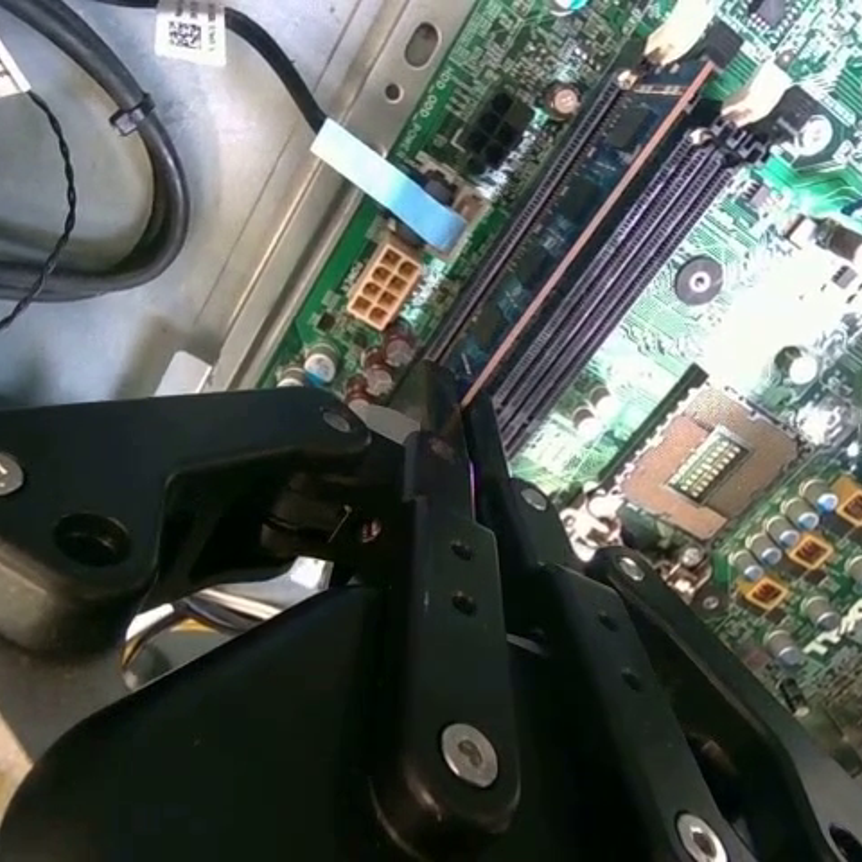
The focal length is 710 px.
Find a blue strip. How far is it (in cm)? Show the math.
Pixel: (338, 148)
Edge pixels: (319, 135), (458, 239)
Size in pixels = √((458 - 319)² + (239 - 135)²) = 174 px
Actual size ≈ 3.6 cm
Depth = focal length · actual size / size in pixels = 710 · 3.6 / 174 = 14.7 cm
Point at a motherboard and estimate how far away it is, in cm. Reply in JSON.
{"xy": [713, 291], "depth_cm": 17.5}
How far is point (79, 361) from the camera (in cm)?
19.0
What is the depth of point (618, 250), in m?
0.163
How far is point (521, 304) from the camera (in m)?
0.169
